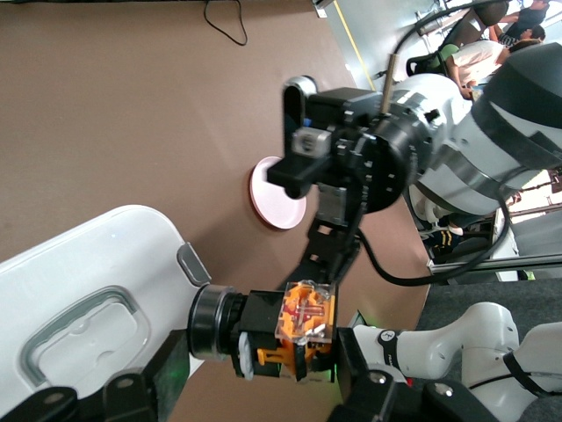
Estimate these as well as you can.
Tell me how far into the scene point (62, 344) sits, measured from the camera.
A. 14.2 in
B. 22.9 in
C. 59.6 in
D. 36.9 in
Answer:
A.
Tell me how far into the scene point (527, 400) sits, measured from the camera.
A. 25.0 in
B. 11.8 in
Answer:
A.
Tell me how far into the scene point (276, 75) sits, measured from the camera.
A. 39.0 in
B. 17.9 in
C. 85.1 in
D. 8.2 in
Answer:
A.
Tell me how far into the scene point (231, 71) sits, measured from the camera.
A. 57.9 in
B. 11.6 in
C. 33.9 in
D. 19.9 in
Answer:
C.
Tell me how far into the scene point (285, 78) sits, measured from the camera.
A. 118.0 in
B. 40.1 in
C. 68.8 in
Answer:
B.
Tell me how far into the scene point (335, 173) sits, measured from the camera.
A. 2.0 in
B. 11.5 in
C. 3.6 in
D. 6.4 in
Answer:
B.
